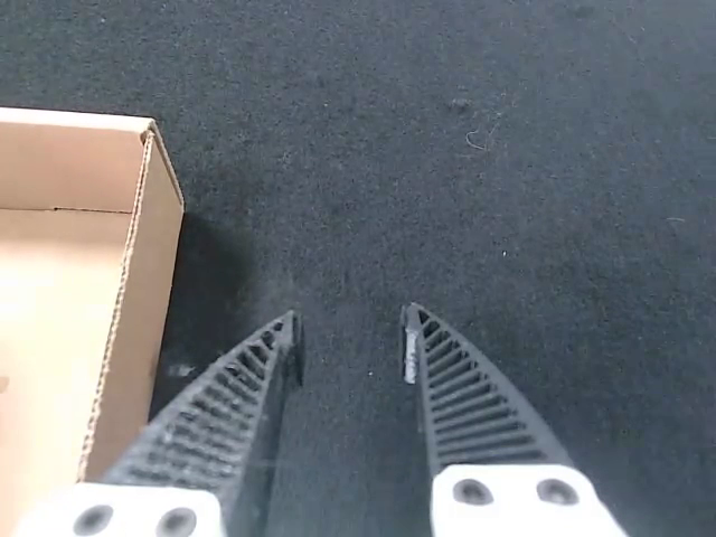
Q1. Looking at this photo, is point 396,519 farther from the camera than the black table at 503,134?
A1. No.

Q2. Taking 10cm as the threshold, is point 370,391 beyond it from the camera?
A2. Yes.

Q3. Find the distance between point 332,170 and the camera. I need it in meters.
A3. 0.229m.

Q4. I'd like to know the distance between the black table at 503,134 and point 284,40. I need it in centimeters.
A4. 12.2cm.

